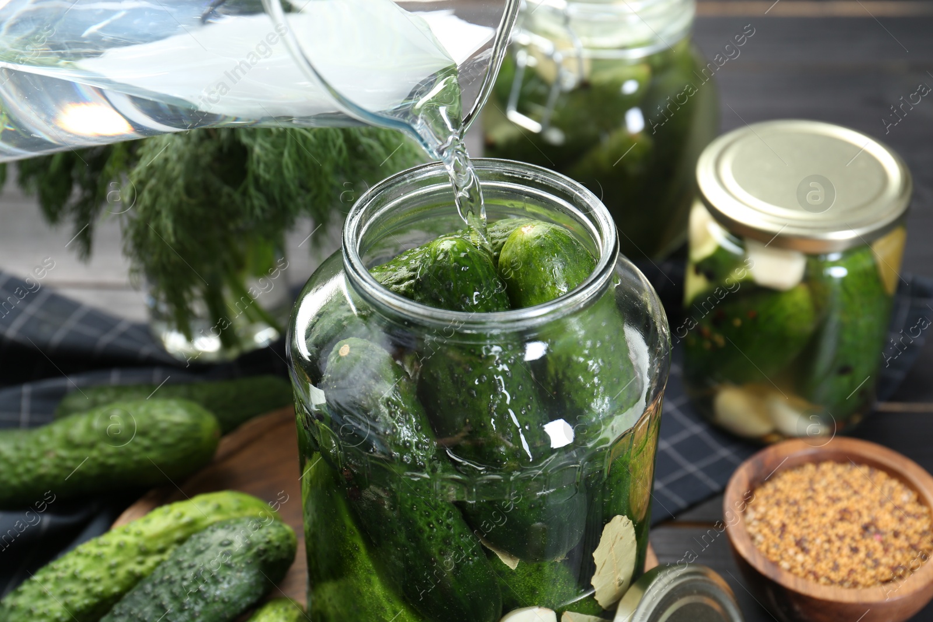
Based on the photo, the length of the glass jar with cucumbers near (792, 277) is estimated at 13cm.
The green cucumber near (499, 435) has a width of 3cm.
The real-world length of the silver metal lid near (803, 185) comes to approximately 9cm.
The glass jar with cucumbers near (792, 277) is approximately 8cm in width.
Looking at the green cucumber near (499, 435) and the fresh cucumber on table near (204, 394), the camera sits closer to the green cucumber.
